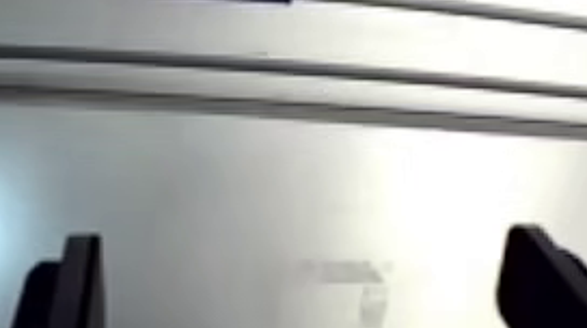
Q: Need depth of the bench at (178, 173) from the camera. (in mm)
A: 528
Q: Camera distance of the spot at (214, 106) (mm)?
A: 514
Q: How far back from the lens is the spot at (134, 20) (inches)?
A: 19.1
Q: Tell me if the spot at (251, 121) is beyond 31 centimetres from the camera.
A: Yes.
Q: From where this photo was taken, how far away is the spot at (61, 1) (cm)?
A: 47.1
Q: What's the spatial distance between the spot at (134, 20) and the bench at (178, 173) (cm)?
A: 10.4
